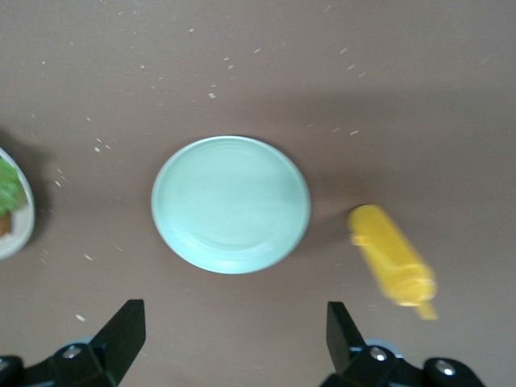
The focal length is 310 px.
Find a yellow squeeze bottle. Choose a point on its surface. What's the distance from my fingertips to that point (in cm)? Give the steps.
Where the fingertips would meet: pixel (239, 308), depth ≈ 16.4 cm
Yellow squeeze bottle: pixel (404, 276), depth ≈ 30.5 cm
Ahead = object depth - fingertip depth = 30.5 - 16.4 = 14.1 cm
Right of the fingertips ≈ 15.2 cm
Down from the fingertips ≈ 2.0 cm
Distance = √(ahead² + right² + down²) = √(14.1² + 15.2² + 2.0²) = 20.8 cm
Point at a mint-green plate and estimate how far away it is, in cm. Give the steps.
Location: (231, 197)
Edge pixels: (151, 205), (310, 205)
Apparent span = 310 - 151 = 159 px
Actual span ≈ 20.2 cm
Distance from the camera = focal length · actual span / apparent span = 310 · 20.2 / 159 = 39.4 cm
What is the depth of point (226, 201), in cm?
42.3
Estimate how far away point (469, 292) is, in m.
0.506
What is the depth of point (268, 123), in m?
0.383
